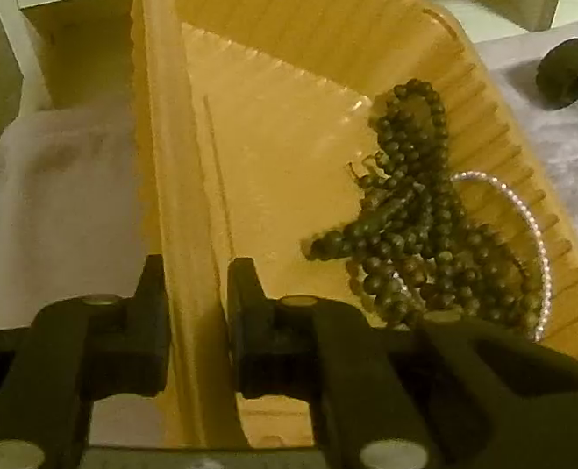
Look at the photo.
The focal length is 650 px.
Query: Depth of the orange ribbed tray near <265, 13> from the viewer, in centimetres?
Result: 31.9 centimetres.
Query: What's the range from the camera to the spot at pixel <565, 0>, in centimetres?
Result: 44.6 centimetres.
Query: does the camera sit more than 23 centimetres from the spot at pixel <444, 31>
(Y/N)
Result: Y.
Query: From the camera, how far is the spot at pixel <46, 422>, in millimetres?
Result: 66 millimetres.
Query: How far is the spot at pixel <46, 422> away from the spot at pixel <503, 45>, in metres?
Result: 0.411 metres.
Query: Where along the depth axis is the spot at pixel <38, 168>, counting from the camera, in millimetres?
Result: 355 millimetres.
